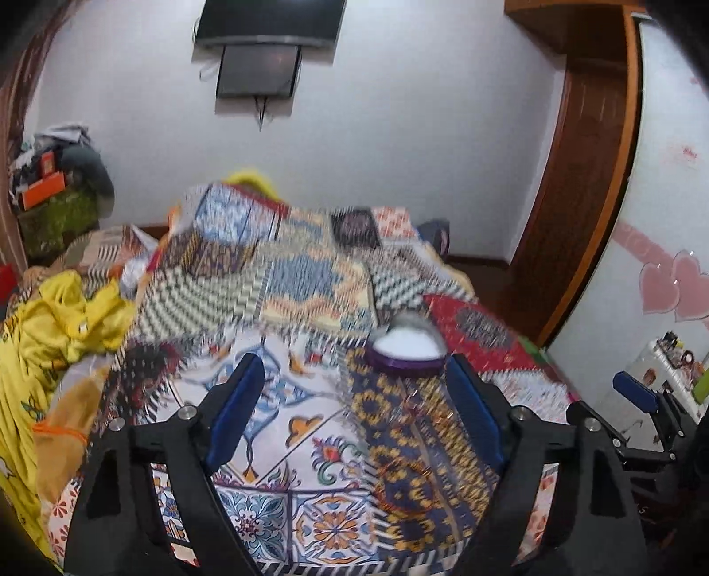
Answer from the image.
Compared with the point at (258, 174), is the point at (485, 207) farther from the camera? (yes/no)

Yes

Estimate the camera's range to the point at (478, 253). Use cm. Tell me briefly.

Roughly 204 centimetres from the viewpoint.

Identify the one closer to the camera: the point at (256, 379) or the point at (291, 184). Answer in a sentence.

I'd say the point at (256, 379).

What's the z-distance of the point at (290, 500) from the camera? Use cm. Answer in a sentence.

I'd say 16 centimetres.

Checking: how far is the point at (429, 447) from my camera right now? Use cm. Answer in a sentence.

The point at (429, 447) sits about 23 centimetres away.

